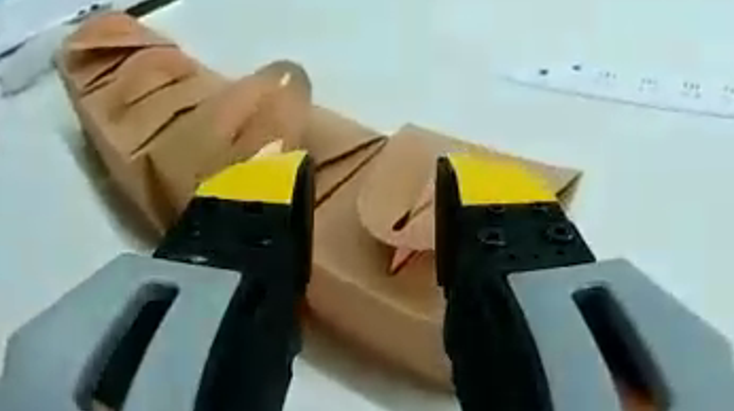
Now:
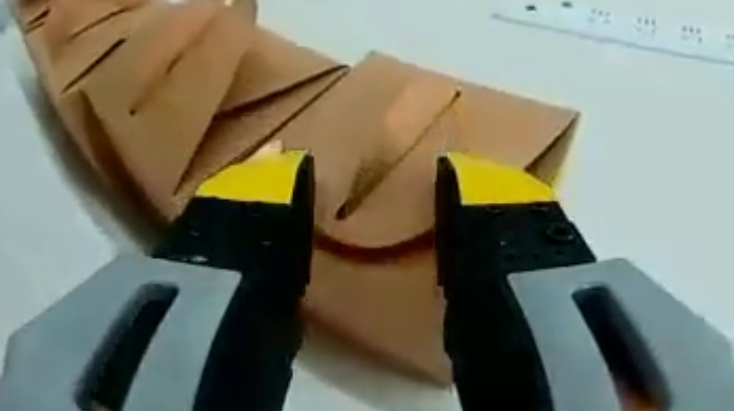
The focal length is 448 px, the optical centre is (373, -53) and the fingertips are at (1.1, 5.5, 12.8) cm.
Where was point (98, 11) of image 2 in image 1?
[154, 81]
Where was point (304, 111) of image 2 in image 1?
[353, 175]
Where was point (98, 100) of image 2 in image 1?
[163, 166]
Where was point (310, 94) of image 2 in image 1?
[358, 161]
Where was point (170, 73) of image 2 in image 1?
[235, 144]
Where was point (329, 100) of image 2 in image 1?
[374, 166]
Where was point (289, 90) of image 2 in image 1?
[339, 158]
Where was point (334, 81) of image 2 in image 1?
[376, 150]
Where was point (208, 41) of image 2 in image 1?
[269, 117]
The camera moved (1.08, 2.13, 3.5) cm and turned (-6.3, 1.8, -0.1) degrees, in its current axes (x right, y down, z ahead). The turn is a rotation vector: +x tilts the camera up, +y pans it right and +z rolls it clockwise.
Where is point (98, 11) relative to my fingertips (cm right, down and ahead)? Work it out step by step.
Match in image 1: (154, 81)
Lens distortion: too large to triangulate
Depth ~ 22.7 cm
Right of the camera ~ -16.3 cm
Down from the camera ~ 3.8 cm
From the fingertips = (right, down, depth) - fingertips = (-16.3, 3.8, 22.7) - (1.1, 5.5, 12.8) = (-17.4, -1.7, 9.9) cm
Between the fingers? no
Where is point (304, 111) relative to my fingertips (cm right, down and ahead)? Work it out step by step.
Match in image 1: (353, 175)
Lens distortion: noticeable, but triangulation still works here
Corrected for the turn = (353, 175) rotated by (6.3, -1.8, 0.1) degrees = (340, 116)
Disparity in x = 340 - 304 = 36 px
Pixels from centre = 340 - 373 = -33 px
Depth = (focal length * move right - pixels from centre * move ahead) / disparity = (448 * 1.08 - (-33) * 3.5) / 36 = (483.84 - (-115.5)) / 36 = 599.34 / 36 = 16.6 cm
Right of the camera ~ -2.7 cm
Down from the camera ~ 6.5 cm
From the fingertips = (right, down, depth) - fingertips = (-2.7, 6.5, 16.6) - (1.1, 5.5, 12.8) = (-3.8, 1.0, 3.8) cm
Between the fingers? no
